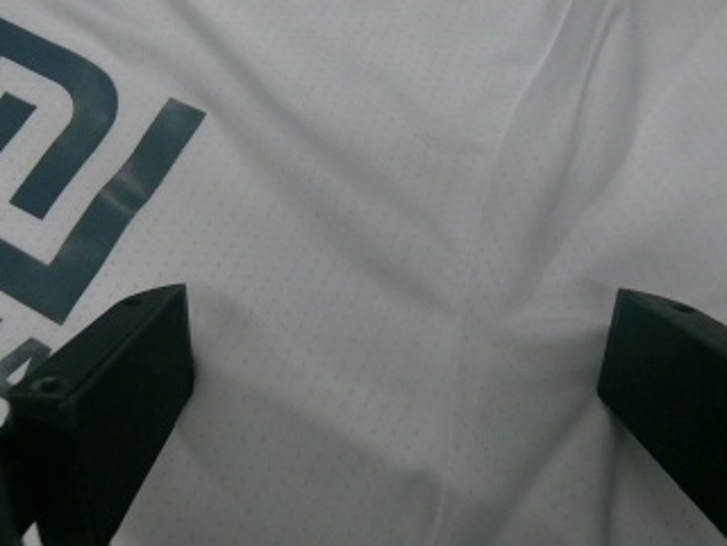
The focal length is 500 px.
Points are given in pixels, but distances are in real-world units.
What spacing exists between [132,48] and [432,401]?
0.469 feet

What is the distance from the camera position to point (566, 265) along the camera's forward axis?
0.12 meters

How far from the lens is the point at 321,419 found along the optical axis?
0.345ft

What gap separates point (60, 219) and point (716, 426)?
0.497 ft

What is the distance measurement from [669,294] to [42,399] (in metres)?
0.13

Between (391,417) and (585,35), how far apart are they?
0.445 feet

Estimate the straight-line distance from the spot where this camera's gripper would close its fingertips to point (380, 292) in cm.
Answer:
0.9

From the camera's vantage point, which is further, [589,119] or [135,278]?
[589,119]

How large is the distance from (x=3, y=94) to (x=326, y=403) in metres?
0.14

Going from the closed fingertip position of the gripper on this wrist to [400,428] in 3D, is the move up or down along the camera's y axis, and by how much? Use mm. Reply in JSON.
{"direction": "down", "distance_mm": 26}

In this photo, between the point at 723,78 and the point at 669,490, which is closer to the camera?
the point at 669,490

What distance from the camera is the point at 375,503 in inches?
3.92

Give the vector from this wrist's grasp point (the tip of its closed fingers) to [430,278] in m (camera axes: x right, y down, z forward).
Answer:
(0.011, -0.005, 0.009)

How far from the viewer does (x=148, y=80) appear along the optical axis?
0.507 feet

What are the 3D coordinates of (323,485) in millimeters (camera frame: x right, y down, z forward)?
(-8, 44, 102)

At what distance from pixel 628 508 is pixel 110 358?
0.10 meters

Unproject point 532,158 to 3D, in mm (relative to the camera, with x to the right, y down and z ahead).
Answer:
(48, -33, 143)

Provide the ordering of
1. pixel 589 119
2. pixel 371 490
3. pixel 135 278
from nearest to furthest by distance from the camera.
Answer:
pixel 371 490 → pixel 135 278 → pixel 589 119

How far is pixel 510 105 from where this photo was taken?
0.483ft

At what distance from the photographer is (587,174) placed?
0.462 ft

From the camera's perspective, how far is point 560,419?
10.7 cm

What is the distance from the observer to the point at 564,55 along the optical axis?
157mm

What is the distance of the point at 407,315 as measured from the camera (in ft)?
0.39

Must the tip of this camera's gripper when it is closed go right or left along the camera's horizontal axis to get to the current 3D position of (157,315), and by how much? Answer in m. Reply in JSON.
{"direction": "left", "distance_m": 0.040}

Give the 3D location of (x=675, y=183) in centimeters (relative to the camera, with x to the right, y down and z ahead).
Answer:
(8.5, -2.4, 13.6)

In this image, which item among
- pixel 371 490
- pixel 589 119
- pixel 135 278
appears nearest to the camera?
pixel 371 490

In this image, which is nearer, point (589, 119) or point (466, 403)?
point (466, 403)
